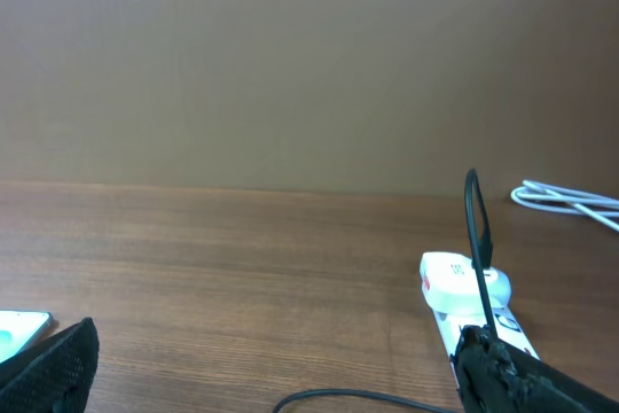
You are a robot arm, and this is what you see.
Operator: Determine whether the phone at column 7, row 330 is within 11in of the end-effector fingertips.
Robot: No.
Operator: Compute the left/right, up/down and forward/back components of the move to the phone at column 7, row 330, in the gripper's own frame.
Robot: Left 9.7in / down 6.7in / forward 7.2in.
